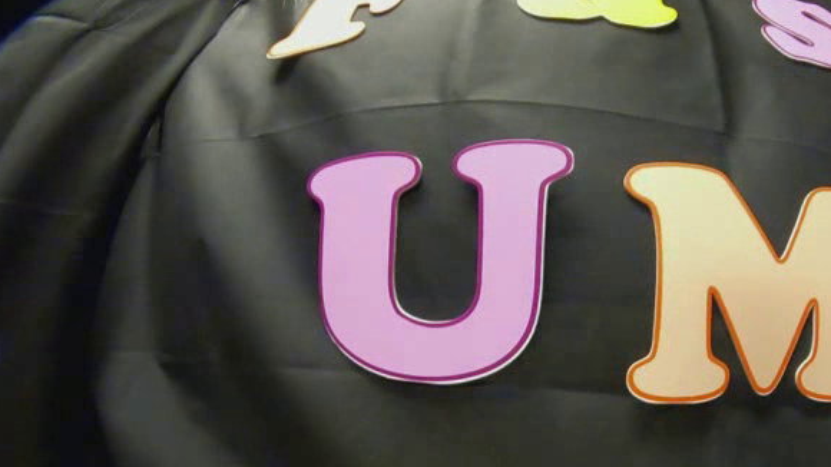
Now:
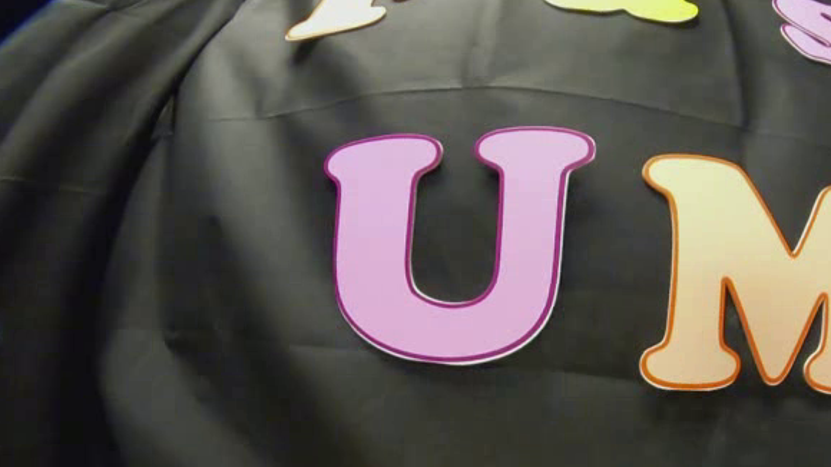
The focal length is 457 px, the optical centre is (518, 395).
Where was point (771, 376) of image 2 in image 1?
[762, 385]
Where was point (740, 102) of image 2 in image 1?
[721, 106]
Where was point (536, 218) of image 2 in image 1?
[516, 233]
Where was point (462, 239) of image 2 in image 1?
[443, 257]
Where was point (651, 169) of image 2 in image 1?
[632, 179]
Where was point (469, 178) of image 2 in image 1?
[449, 194]
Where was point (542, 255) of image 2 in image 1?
[523, 271]
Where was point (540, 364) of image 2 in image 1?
[527, 380]
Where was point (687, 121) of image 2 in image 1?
[668, 127]
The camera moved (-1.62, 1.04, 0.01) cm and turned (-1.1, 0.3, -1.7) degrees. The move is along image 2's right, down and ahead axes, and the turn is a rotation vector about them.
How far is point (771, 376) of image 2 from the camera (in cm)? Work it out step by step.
Match in image 1: (762, 385)
Lens distortion: too large to triangulate
Estimated depth: about 45.0 cm
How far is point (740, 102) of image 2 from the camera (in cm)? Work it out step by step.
Match in image 1: (721, 106)
Lens distortion: too large to triangulate
Estimated depth: about 40.3 cm
